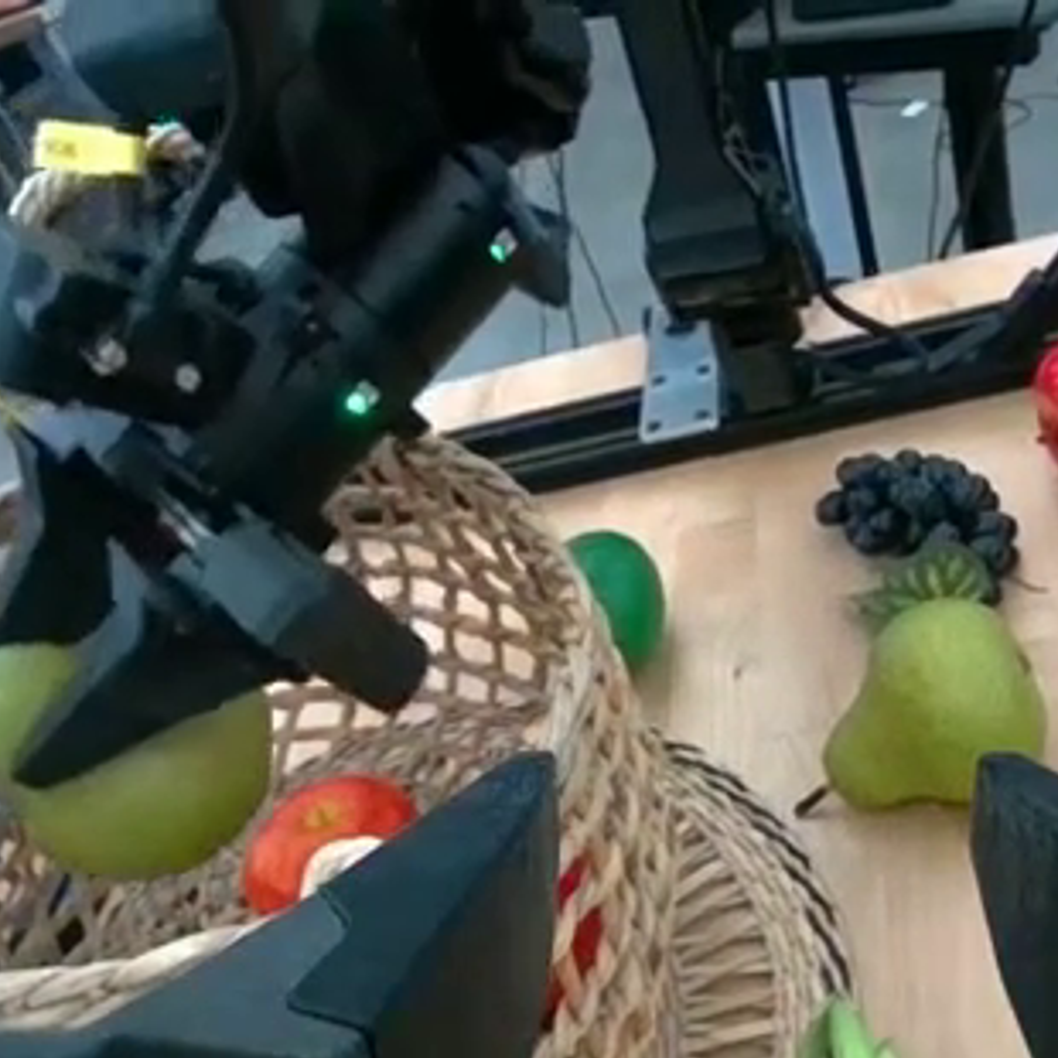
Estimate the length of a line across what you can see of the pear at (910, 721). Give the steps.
True size ~ 9.2 cm
Endpoints: (827, 775), (1020, 652)
Size in pixels = sqrt((1020 - 827)**2 + (775 - 652)**2) = 229 px
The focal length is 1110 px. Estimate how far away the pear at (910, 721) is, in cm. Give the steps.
Distance = focal length * true size / size in pixels = 1110 * 9.2 / 229 = 44.6 cm
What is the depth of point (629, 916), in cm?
32.0
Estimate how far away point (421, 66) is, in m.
0.266
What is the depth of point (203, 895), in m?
0.518
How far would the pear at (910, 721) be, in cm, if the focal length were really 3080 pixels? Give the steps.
Distance = focal length * true size / size in pixels = 3080 * 9.2 / 229 = 123.7 cm
